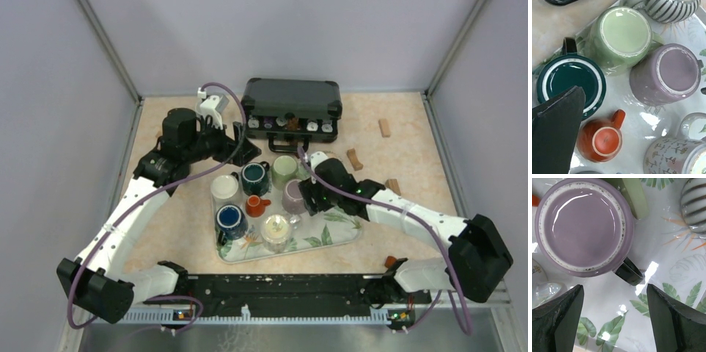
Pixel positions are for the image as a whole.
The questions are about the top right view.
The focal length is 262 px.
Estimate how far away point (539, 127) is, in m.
0.094
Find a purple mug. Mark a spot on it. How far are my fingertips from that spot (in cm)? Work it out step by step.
Where the fingertips would meet: at (657, 93), depth ~ 14.9 cm
Purple mug: at (669, 72), depth ~ 37.0 cm
Ahead = object depth - fingertip depth = 37.0 - 14.9 = 22.1 cm
Right of the fingertips ~ 1.7 cm
Down from the fingertips ~ 0.0 cm
Total distance = sqrt(ahead**2 + right**2 + down**2) = sqrt(22.1**2 + 1.7**2 + 0.0**2) = 22.2 cm
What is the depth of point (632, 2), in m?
0.431
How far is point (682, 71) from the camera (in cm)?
37.9
